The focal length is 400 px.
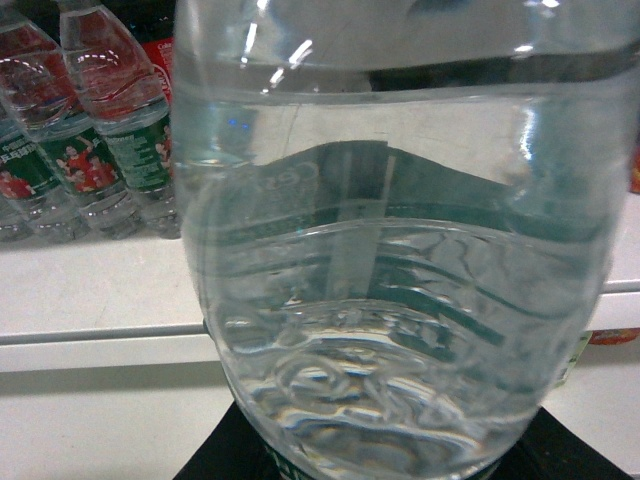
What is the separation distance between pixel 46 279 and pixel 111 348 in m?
0.12

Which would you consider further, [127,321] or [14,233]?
[14,233]

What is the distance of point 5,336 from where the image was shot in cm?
33.9

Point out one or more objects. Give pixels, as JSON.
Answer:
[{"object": "water bottle", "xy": [390, 251]}]

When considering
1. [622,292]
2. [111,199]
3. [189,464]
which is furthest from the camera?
[111,199]

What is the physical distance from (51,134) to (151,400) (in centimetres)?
37.7

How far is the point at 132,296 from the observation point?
0.35m

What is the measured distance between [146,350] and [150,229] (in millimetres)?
130

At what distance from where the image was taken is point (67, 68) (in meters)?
0.30

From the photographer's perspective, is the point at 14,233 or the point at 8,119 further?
the point at 14,233

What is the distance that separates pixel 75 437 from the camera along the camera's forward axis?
529mm

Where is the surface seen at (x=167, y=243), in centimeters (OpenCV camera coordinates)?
(-16.2, -0.6, 40.0)

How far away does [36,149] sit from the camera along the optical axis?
35.6 cm

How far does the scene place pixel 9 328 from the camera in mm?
343

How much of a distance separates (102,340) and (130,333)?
0.074 ft

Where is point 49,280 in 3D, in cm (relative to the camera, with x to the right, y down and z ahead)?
(-27.0, 3.0, 38.2)

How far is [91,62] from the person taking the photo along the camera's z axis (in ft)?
0.97

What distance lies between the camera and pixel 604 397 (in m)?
0.47
